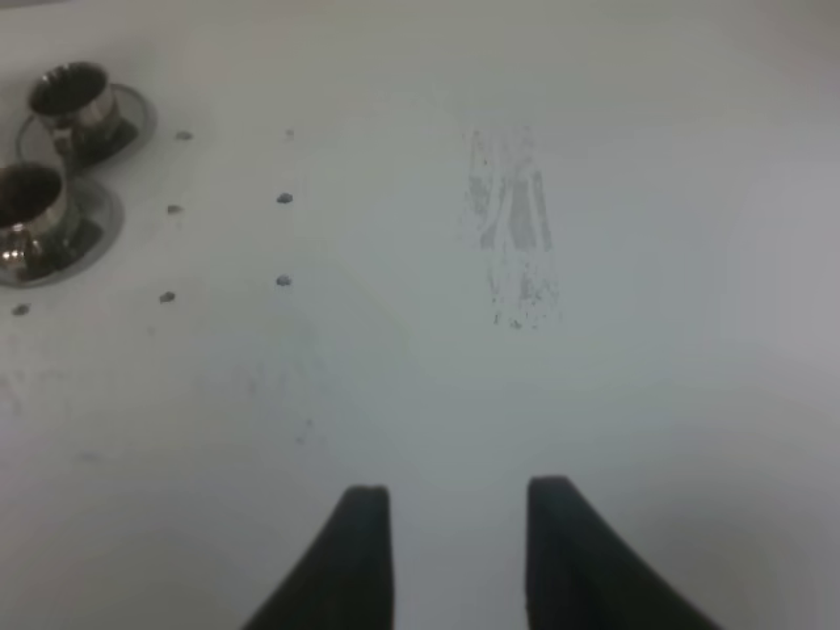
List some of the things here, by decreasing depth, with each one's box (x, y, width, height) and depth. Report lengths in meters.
1. metal saucer: [14, 84, 142, 89], 0.565 m
2. shiny metal cup: [29, 62, 92, 102], 0.555 m
3. metal saucer: [0, 178, 123, 111], 0.530 m
4. shiny metal cup: [0, 163, 79, 121], 0.483 m

